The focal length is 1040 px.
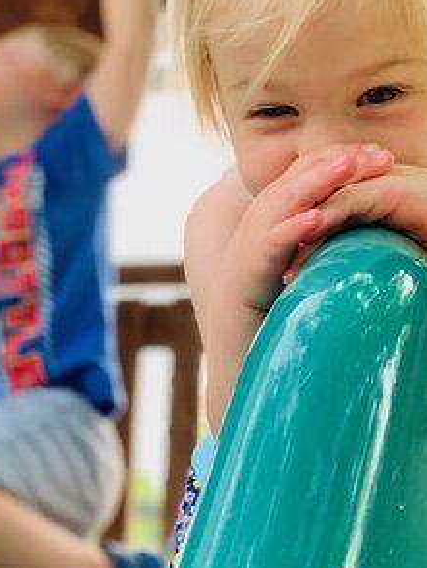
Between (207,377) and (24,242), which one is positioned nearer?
(207,377)

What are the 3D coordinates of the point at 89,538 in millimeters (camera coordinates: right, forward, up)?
(-152, 1287, -309)

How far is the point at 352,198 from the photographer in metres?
0.42

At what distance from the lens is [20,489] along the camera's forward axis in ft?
3.79

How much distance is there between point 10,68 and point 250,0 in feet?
3.77

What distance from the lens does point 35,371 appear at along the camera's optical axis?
1268 mm

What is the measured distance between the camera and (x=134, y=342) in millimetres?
1865

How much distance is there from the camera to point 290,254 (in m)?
0.44

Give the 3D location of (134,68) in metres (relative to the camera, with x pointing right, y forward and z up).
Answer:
(-0.10, 1.33, 0.28)

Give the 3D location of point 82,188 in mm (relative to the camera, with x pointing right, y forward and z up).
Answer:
(-174, 1363, 127)

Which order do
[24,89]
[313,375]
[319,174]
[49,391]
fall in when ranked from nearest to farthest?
[313,375] → [319,174] → [49,391] → [24,89]

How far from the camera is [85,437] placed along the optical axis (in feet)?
4.04

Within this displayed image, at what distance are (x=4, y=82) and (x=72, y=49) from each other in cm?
14

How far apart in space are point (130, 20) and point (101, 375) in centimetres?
46

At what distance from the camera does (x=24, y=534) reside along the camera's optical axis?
1.07 m

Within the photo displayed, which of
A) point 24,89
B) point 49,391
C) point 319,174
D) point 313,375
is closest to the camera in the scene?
point 313,375

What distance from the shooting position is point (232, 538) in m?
0.33

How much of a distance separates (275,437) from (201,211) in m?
0.23

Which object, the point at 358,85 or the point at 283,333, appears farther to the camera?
the point at 358,85

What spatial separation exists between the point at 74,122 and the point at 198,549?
42.2 inches

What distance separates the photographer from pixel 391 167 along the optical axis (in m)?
0.44

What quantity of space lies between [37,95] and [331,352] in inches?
50.6

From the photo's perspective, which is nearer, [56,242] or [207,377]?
[207,377]
